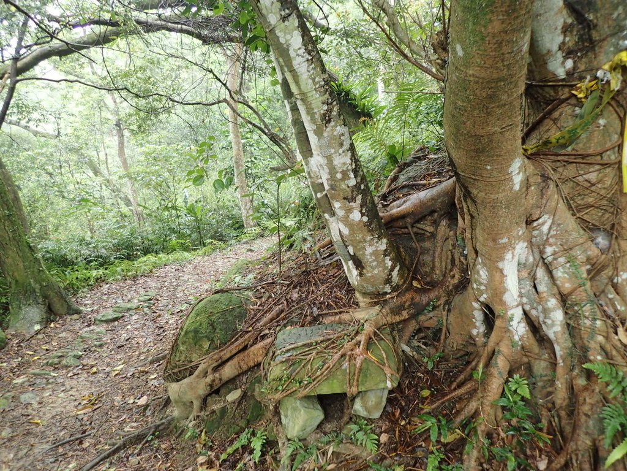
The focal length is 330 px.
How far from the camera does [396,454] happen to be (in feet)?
8.57

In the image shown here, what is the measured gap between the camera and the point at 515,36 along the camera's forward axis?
59.9 inches

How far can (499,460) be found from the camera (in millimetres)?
2293

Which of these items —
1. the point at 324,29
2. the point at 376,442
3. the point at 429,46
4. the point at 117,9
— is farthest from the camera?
the point at 117,9

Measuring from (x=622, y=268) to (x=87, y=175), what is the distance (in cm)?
2019

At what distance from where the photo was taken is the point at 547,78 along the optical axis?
2133 mm

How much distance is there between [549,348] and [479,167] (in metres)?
1.51

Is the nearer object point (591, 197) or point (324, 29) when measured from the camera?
point (591, 197)

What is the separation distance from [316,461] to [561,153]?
2.93 metres

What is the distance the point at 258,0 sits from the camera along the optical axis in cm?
219

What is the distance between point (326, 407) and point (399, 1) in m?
4.34

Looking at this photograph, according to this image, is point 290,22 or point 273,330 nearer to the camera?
point 290,22

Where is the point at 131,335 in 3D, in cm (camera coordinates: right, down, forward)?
(-336, 184, 614)

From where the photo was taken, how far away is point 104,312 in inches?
275

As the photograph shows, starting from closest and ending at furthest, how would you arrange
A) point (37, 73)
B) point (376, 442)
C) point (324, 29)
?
point (376, 442) < point (324, 29) < point (37, 73)

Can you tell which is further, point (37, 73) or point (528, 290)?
point (37, 73)

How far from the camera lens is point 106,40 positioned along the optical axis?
24.8 feet

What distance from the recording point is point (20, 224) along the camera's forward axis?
256 inches

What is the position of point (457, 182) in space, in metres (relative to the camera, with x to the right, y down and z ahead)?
(0.99, -0.37, 2.30)

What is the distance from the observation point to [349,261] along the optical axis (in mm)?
3023

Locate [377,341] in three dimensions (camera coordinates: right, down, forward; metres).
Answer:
(0.57, 0.94, 2.97)

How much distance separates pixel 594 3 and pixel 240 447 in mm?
4306

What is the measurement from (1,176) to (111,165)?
16952 mm
